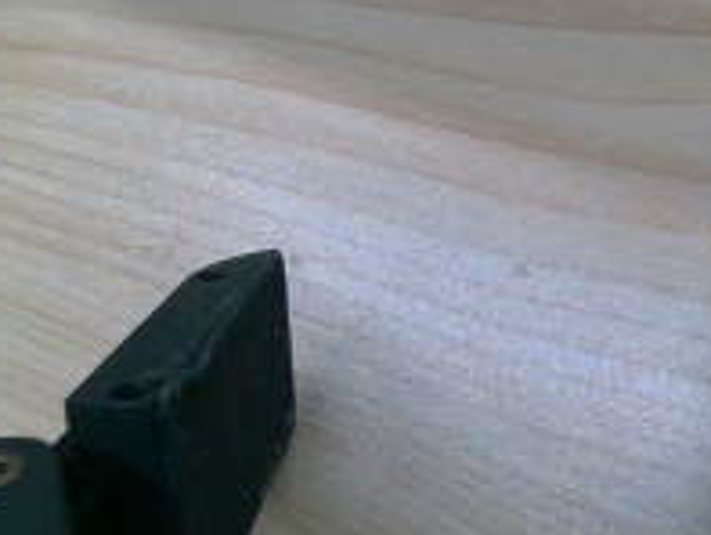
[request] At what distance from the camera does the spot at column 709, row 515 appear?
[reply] The spot at column 709, row 515 sits about 9.3cm away.
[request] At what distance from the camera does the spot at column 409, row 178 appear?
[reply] The spot at column 409, row 178 sits about 12.4cm away.
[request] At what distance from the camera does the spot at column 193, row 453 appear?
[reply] The spot at column 193, row 453 sits about 6.8cm away.
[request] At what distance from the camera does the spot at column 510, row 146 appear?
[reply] The spot at column 510, row 146 sits about 12.5cm away.
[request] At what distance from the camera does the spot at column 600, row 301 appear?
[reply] The spot at column 600, row 301 sits about 11.0cm away.
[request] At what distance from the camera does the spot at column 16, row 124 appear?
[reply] The spot at column 16, row 124 sits about 14.0cm away.
